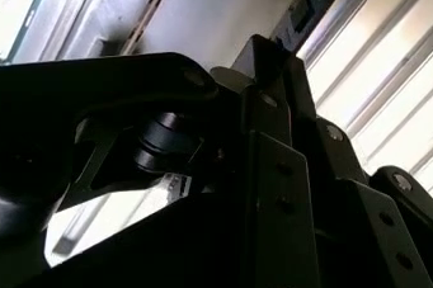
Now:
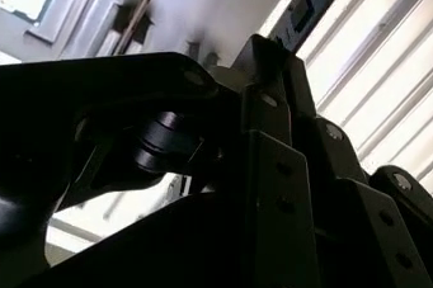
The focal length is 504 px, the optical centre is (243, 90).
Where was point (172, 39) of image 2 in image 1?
hidden
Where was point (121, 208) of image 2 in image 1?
hidden
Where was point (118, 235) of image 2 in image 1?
on the gripper
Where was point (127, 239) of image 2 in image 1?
on the gripper
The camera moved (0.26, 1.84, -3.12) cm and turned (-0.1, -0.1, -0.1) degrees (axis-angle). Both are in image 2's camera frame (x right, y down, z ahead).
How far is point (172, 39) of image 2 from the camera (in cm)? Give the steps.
Same point in image 1: hidden, so can't triangulate
Depth by eye ≈ 23.0 cm
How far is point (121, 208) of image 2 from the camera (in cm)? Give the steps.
Same point in image 1: hidden, so can't triangulate
Depth by eye ≈ 29.4 cm
